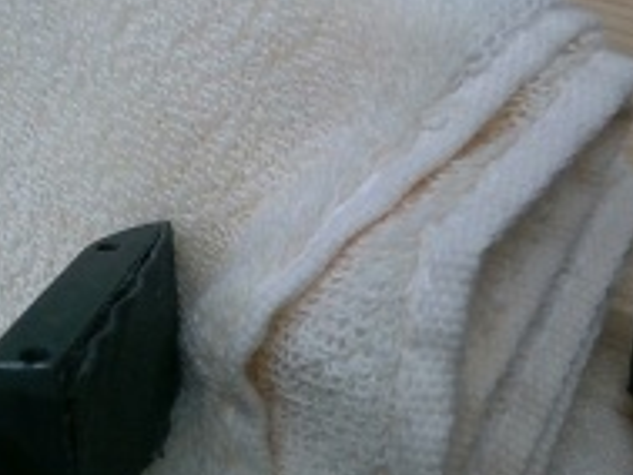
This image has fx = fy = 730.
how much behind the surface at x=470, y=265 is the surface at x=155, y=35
2.1 cm

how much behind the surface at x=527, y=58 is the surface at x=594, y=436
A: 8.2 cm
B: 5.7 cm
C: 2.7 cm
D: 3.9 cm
C

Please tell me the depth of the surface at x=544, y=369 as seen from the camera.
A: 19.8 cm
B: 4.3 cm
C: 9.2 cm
C

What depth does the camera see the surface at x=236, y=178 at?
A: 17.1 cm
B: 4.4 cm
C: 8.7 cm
C

